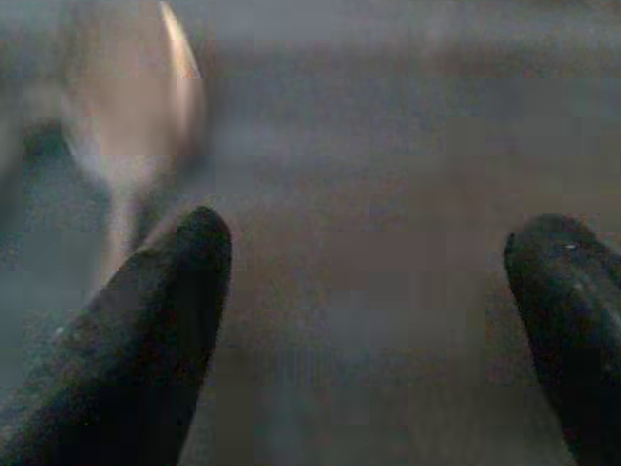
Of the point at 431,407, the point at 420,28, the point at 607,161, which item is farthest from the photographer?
the point at 420,28

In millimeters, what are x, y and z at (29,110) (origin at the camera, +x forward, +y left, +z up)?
(147, 85, 37)

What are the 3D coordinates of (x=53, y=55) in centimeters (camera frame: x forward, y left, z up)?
(16.2, 8.6, 5.9)

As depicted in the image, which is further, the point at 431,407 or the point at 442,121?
the point at 442,121

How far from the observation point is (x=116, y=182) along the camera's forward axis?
5.06 inches

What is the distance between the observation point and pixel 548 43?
0.15 metres

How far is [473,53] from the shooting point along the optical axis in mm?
151

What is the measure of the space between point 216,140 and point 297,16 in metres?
0.07

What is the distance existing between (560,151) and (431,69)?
0.156 ft

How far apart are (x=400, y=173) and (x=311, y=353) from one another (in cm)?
5.3

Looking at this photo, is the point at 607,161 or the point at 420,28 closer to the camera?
the point at 607,161

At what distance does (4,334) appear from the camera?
10.9 centimetres

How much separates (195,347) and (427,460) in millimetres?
46

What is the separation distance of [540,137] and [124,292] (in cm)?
11.3

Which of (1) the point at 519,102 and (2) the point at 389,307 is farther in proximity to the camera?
(1) the point at 519,102

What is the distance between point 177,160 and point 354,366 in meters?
0.07

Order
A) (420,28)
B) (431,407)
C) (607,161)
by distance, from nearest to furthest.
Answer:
(431,407)
(607,161)
(420,28)

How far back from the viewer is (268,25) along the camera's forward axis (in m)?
0.17

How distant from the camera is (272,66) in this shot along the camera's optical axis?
6.06 inches

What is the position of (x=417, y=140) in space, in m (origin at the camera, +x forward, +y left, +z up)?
(0.133, -0.029, 0.026)

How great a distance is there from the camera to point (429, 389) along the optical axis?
0.303ft

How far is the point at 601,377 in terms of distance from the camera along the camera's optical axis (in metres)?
0.07

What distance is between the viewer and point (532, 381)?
0.288 feet
